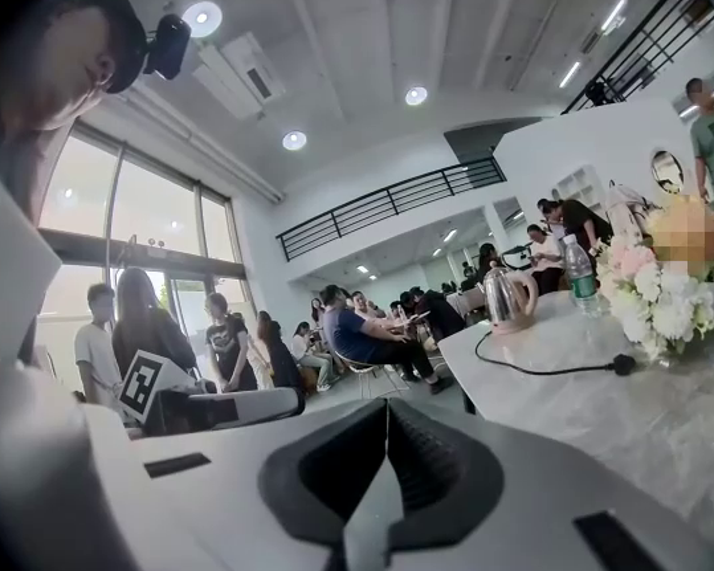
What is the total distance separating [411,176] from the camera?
14.816 ft

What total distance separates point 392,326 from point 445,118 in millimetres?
5496

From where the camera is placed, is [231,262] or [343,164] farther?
[343,164]

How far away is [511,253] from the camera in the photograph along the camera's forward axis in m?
3.108

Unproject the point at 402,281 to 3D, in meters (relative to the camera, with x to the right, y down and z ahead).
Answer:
(1.285, -0.122, 5.630)

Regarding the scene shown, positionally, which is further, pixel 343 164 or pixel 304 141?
pixel 343 164

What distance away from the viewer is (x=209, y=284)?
3.162 m

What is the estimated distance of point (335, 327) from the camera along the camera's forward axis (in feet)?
5.765

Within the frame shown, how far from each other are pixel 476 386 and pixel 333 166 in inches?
226.69

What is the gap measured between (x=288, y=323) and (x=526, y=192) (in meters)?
6.043

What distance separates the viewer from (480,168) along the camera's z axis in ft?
13.505

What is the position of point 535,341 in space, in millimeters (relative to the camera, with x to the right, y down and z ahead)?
(458, 139, 382)

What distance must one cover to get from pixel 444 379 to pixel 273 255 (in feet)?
15.211

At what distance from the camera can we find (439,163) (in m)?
4.374

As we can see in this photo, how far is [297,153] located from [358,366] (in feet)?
16.636

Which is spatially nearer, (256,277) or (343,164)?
(256,277)

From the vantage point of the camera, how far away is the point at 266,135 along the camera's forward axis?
3805mm

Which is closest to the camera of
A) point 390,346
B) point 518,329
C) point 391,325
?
point 518,329

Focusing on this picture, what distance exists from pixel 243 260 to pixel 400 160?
437.8cm

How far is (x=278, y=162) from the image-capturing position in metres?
4.564

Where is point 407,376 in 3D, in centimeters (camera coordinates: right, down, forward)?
(54.0, 101.4, 202.6)

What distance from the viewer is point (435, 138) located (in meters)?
4.401

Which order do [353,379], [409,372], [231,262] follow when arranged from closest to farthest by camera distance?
[409,372] < [353,379] < [231,262]
